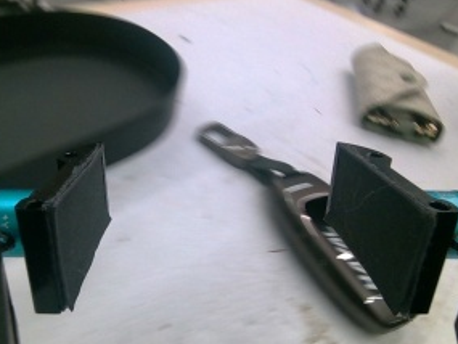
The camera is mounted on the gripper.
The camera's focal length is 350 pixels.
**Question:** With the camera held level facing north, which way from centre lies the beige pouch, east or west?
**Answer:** East.

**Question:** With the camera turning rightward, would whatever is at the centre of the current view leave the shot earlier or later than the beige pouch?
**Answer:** Earlier.

